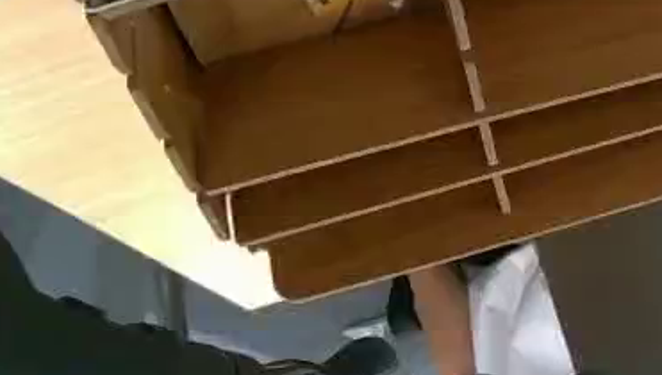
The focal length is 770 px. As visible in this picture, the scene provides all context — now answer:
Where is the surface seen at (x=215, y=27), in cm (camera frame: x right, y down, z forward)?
(-3.9, -5.6, 28.3)

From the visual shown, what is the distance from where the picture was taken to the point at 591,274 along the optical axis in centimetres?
37.5

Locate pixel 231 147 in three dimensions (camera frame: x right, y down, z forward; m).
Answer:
(-0.033, -0.014, 0.276)

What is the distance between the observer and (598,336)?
355 mm

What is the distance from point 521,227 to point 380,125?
7.0 cm

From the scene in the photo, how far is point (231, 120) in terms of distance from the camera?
0.923 feet

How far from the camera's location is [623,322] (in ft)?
1.170

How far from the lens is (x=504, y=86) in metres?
0.257

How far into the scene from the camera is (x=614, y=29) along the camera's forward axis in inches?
10.05

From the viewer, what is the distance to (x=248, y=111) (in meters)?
0.281

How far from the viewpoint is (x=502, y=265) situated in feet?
3.055

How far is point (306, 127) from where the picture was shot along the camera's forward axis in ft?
0.890

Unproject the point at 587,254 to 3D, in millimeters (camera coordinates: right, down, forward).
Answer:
(132, 35, 383)
